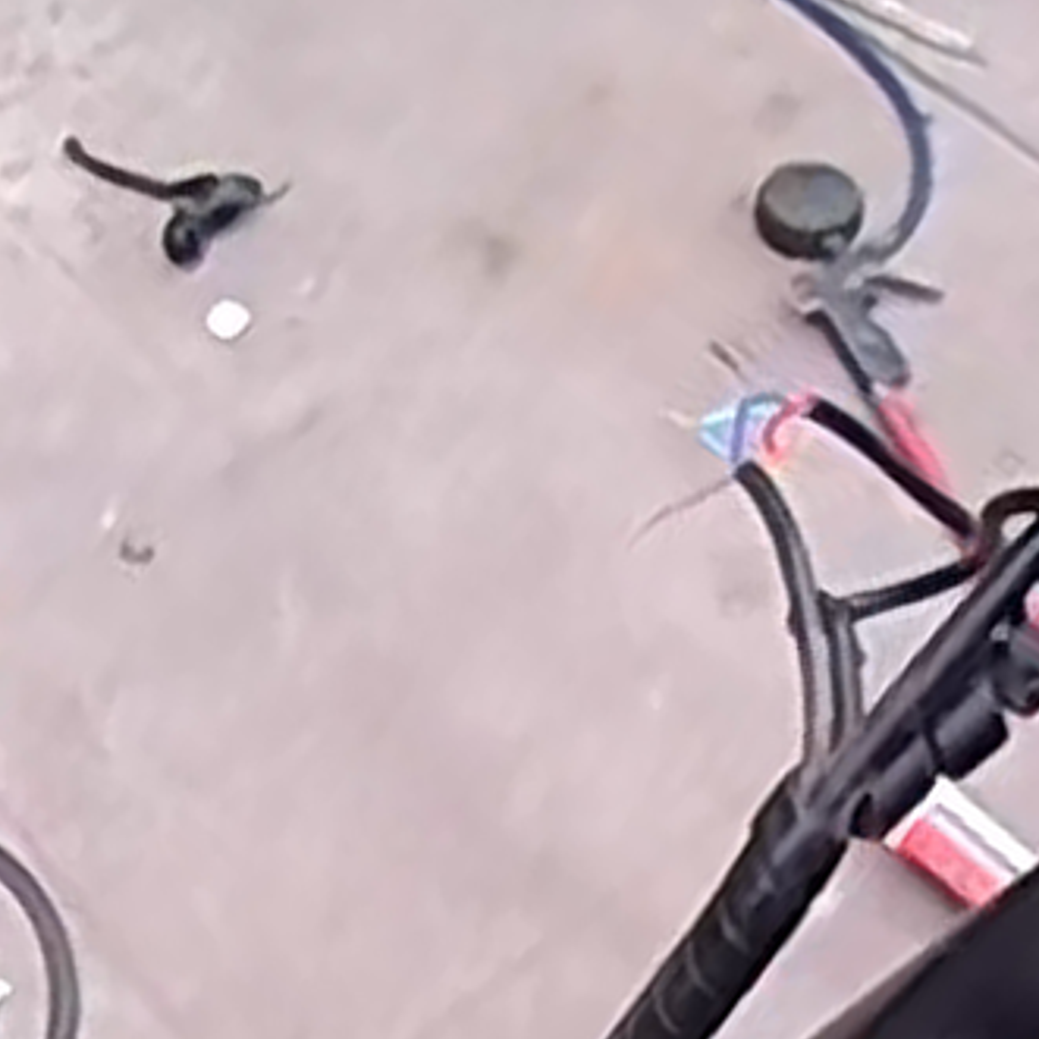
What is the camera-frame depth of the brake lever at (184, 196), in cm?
168.8
